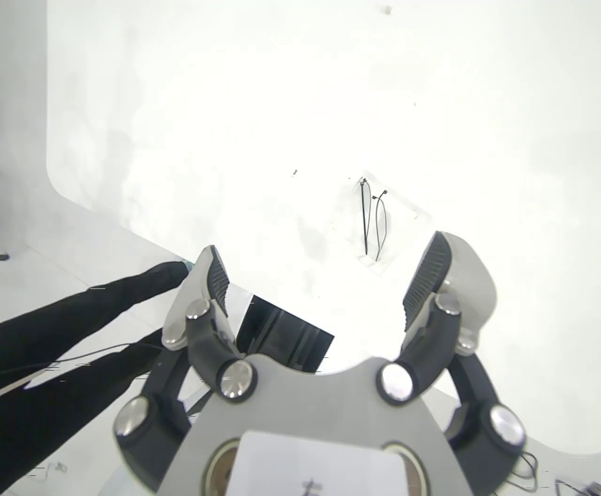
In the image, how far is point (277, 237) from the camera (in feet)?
1.044

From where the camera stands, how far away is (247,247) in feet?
1.094

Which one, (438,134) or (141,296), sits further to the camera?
(141,296)

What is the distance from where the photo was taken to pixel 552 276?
244 mm

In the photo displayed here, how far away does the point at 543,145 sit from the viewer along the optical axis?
0.224 m

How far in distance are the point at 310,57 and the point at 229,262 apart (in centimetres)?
31.4

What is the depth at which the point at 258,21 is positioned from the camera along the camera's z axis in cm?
26.7

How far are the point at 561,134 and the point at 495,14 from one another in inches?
5.55

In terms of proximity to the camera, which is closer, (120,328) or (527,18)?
(527,18)

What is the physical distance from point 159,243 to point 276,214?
0.752ft

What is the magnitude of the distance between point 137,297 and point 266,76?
99.0 centimetres

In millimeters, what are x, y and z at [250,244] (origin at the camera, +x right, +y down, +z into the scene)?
(-108, 20, 331)

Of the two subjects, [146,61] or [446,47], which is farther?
[146,61]

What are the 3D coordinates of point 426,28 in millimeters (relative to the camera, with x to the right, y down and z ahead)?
(118, -222, 229)

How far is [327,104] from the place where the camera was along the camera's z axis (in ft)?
0.875

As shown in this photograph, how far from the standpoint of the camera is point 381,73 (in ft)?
0.808

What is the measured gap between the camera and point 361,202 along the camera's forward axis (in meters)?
0.280

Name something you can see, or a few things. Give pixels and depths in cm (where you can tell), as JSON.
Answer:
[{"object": "faint pale rectangle", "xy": [403, 206], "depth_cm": 26.8}, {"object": "zip tie", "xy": [366, 217]}]
